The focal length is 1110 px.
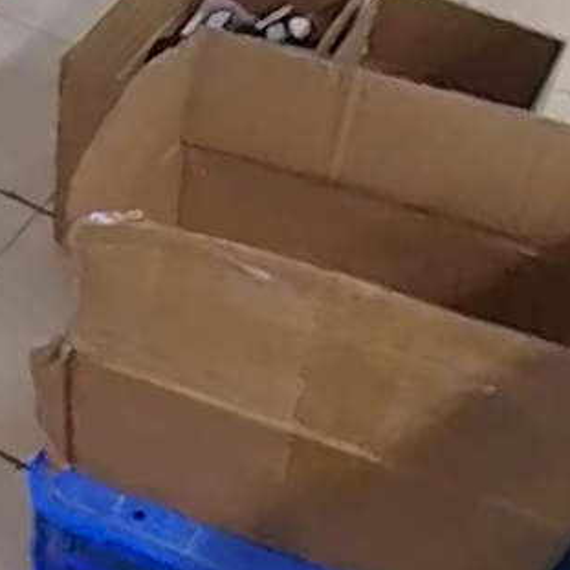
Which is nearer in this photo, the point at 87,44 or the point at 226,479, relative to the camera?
the point at 226,479

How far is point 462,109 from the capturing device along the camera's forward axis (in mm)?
1056

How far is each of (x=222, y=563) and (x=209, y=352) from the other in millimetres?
269

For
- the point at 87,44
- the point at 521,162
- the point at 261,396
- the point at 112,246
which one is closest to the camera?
the point at 112,246

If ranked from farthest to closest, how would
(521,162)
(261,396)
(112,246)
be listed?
(521,162), (261,396), (112,246)

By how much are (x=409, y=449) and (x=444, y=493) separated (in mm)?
51

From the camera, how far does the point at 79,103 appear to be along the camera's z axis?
1.612 metres

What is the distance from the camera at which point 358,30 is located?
1.609 metres

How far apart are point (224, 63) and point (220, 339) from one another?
27.6 cm

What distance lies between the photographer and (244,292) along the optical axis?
872mm

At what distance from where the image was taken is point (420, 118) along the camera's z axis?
1060 mm

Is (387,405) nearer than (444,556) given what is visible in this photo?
Yes

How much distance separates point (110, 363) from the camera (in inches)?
36.90

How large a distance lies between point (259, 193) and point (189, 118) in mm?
111

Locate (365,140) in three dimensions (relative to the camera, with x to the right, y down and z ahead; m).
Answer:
(0.078, -0.141, 1.079)

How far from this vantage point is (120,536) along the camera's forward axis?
43.00 inches

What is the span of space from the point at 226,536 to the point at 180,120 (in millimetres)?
398

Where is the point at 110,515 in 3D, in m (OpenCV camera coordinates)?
(-0.168, 0.221, 1.078)

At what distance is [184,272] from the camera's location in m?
0.867

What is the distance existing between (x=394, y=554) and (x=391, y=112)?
0.405 metres

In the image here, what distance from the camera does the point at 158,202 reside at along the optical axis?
1084 mm

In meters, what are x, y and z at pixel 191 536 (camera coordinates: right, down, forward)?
(-0.090, 0.238, 1.074)

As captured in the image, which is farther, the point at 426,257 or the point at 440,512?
the point at 426,257
